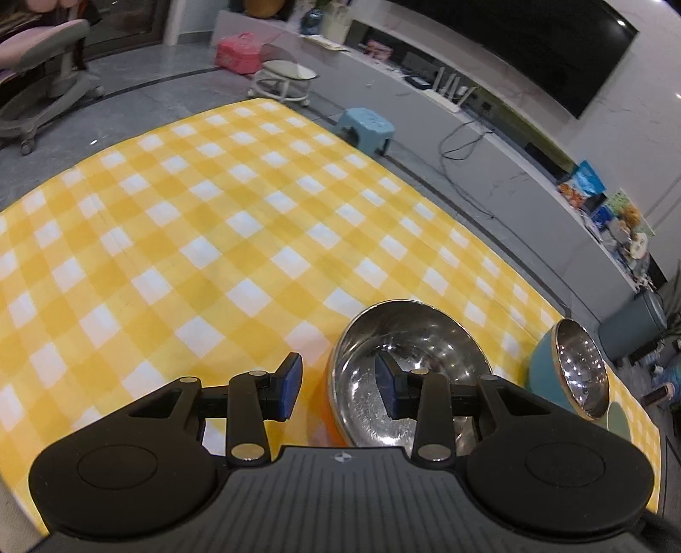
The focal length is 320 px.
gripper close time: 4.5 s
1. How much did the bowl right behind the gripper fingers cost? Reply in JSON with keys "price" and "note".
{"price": null, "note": "can't tell the price from a photo"}
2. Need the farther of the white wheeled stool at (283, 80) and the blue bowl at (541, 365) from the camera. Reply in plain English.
The white wheeled stool, by depth.
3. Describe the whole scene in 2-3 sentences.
A black two-fingered gripper reaches over a table covered in a yellow-and-white checked cloth, with shiny metal-lined bowls near it. Behind the table is a room with a grey tiled floor, a wheeled chair at the left and a blue stool. A large dark screen hangs on the wall above a long ledge with assorted items on it.
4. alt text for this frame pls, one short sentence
A black gripper over a checked tablecloth with metal-lined bowls near its fingers.
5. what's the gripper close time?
4.5 s
